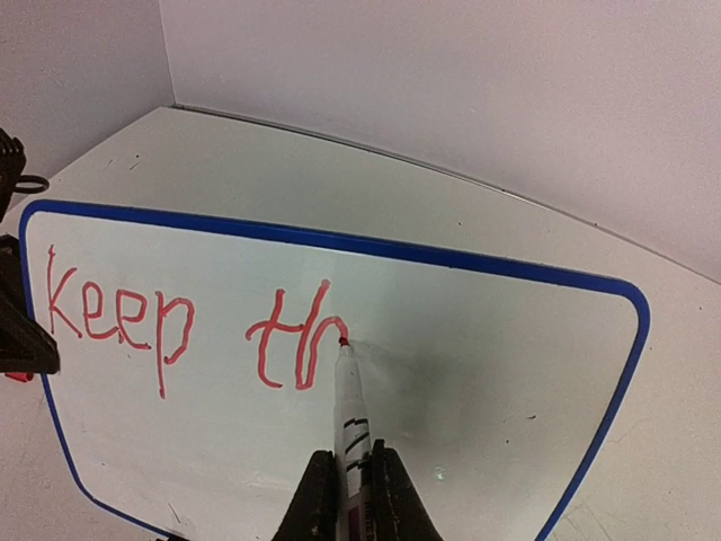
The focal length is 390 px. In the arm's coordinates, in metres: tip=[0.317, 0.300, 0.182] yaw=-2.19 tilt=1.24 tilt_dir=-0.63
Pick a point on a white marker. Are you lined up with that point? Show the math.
White marker: pixel (350, 406)
Where the gripper would land if it went straight down: (361, 466)
Gap right in the image ~ -0.003 m
Gap up in the image ~ 0.020 m
Image right, in the arm's axes = (cos(yaw), sin(yaw)) = (cos(-2.19), sin(-2.19)) = (-0.580, -0.814)
Image up, in the arm's axes = (-sin(yaw), cos(yaw)) = (0.814, -0.580)
Move = gap right * image right + gap up * image up = -0.003 * (-0.580, -0.814) + 0.020 * (0.814, -0.580) = (0.018, -0.009) m
New position = tip + move = (0.317, 0.300) + (0.018, -0.009) = (0.335, 0.291) m
Length of the move = sqrt(0.018**2 + (-0.009)**2) = 0.02012 m
Lined up (within 0.02 m)? 0.02012 >= 0.02, so no
